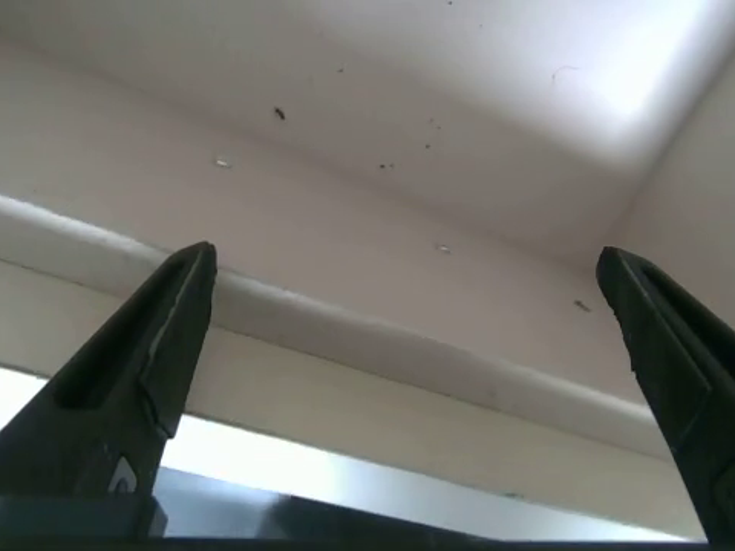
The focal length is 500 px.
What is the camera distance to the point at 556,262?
11.44 inches

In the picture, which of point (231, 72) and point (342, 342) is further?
point (231, 72)

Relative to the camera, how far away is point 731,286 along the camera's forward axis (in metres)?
0.20

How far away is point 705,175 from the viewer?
23.4 centimetres

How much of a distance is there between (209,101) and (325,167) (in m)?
0.06

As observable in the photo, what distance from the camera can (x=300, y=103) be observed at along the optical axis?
246 mm

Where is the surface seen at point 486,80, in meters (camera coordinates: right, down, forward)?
(0.059, -0.097, 0.248)

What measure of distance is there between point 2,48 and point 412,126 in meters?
0.18

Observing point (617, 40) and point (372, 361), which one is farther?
point (617, 40)

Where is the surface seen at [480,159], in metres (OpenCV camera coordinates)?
(0.060, -0.062, 0.268)

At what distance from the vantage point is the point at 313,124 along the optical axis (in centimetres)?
25.2

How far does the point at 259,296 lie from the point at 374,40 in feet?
0.49

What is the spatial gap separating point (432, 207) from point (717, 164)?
0.14 metres

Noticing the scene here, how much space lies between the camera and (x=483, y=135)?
26.2 centimetres

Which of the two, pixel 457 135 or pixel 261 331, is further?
pixel 457 135

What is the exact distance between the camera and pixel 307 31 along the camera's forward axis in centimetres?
23.2

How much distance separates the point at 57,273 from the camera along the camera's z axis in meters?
0.14

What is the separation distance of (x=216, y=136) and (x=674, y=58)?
0.751 feet

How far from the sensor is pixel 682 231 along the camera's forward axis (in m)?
0.24

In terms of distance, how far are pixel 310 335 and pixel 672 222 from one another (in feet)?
0.64

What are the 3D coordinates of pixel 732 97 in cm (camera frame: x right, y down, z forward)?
(17.2, -8.4, 23.2)
